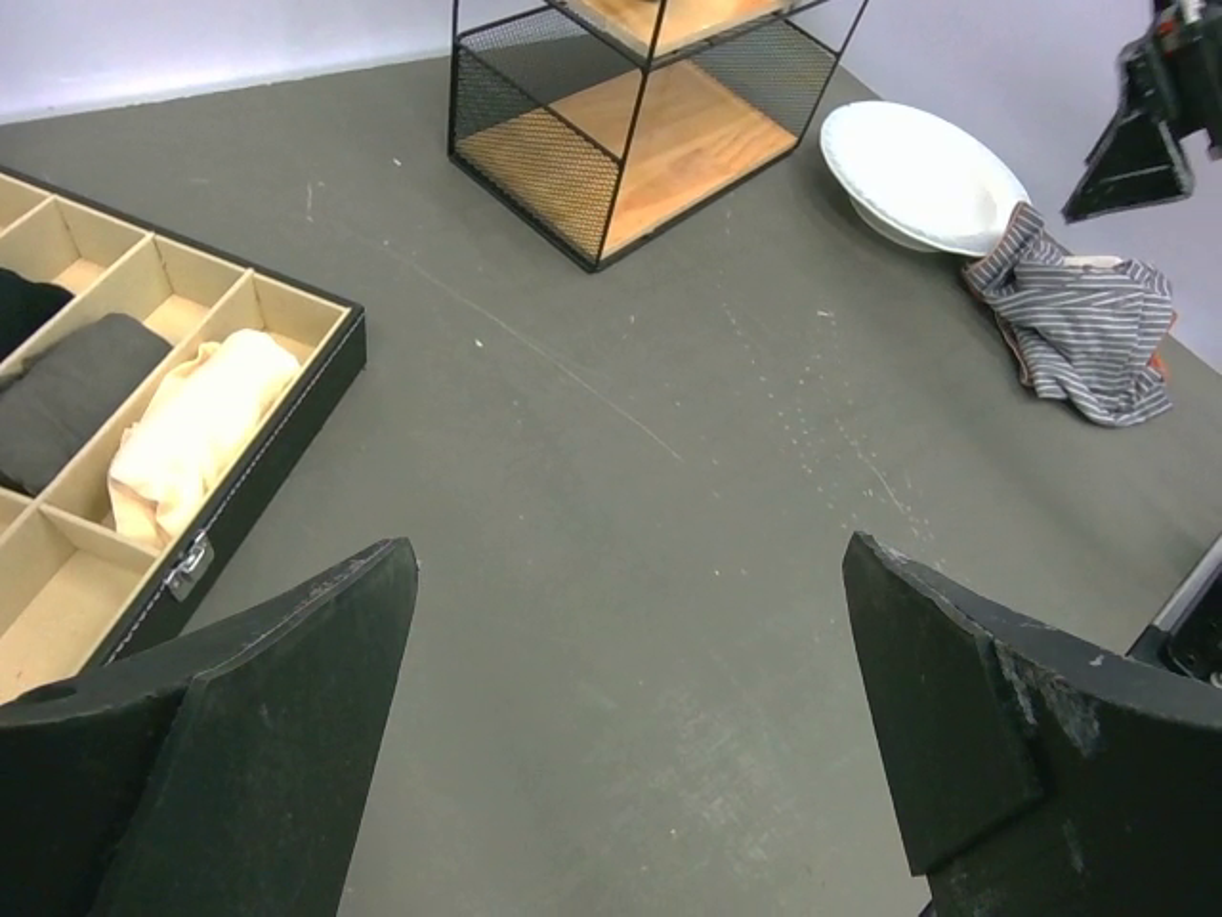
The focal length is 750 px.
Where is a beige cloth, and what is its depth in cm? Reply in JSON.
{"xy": [205, 411], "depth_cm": 35.5}
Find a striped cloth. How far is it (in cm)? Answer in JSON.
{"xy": [1083, 323], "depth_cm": 56.7}
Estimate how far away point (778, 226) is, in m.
0.634
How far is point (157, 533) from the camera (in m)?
0.336
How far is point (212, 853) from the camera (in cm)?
7.9
